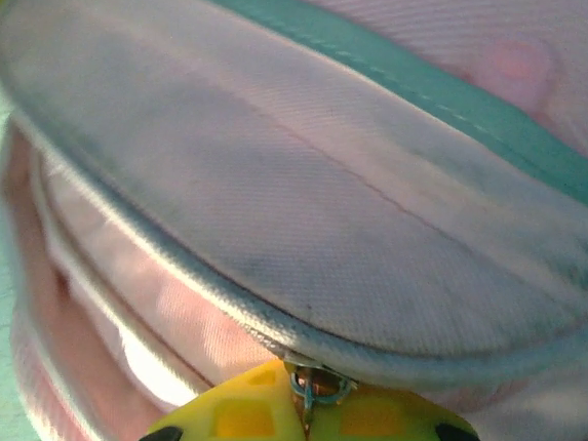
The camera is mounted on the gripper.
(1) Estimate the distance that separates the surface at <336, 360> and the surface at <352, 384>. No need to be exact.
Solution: Roughly 6 mm in a straight line.
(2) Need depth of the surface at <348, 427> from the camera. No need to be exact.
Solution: Maybe 62 mm.
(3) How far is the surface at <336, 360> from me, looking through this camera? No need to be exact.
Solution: That's 72 mm.
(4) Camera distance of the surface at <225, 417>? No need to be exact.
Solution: The surface at <225, 417> sits about 67 mm away.
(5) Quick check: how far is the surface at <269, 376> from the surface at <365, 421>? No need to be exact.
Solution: roughly 23 mm
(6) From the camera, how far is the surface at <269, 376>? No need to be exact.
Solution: Approximately 79 mm.
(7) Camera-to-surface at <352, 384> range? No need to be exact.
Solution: The camera is 74 mm from the surface at <352, 384>.
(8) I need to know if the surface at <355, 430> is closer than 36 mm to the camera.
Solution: No
